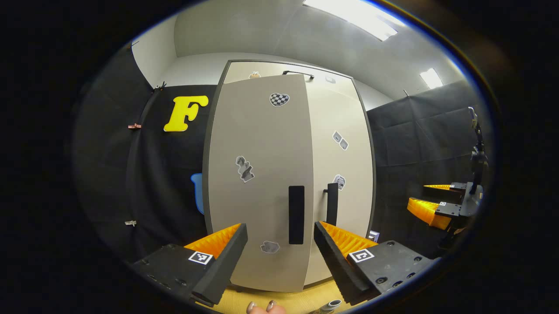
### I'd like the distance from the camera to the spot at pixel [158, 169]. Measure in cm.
62.0 centimetres

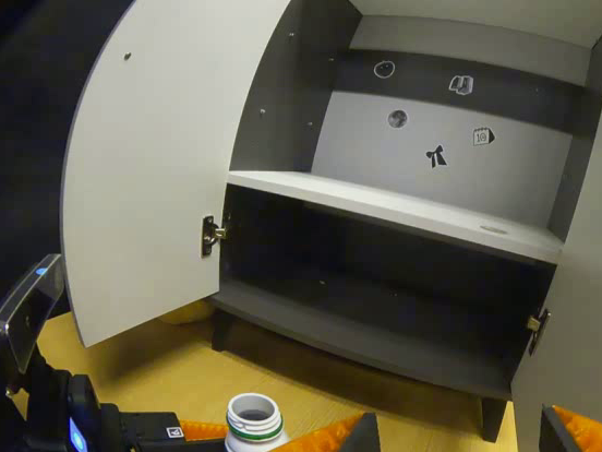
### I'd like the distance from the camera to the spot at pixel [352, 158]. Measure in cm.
67.3 centimetres

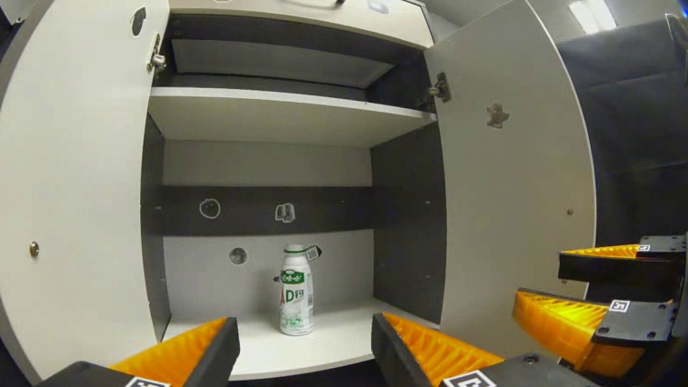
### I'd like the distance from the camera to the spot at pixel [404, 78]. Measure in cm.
60.4 centimetres

